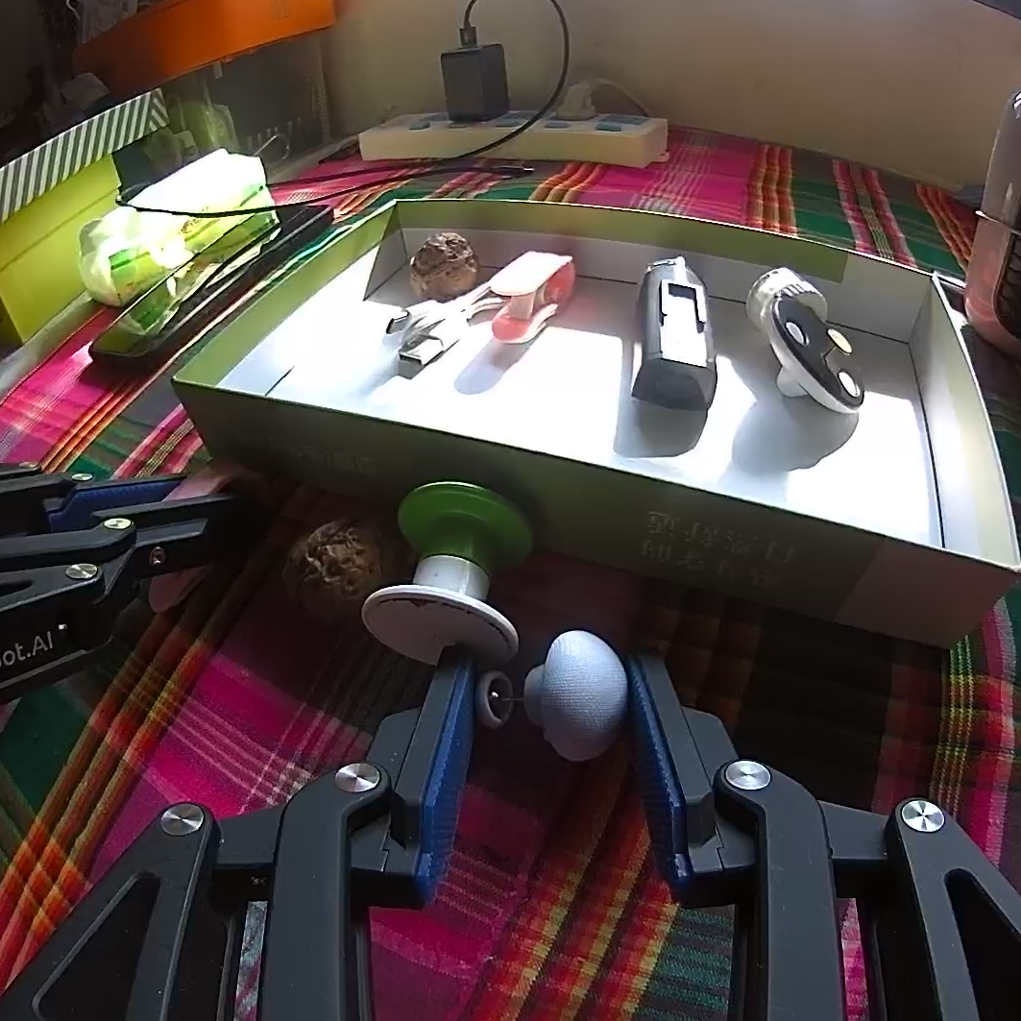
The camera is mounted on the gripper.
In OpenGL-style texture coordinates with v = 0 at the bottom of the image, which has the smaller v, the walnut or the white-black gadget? the walnut
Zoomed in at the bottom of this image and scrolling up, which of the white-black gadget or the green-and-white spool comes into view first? the green-and-white spool
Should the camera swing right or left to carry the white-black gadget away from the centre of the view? left
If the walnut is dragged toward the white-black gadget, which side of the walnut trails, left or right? left
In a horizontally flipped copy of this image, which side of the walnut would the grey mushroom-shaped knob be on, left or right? left
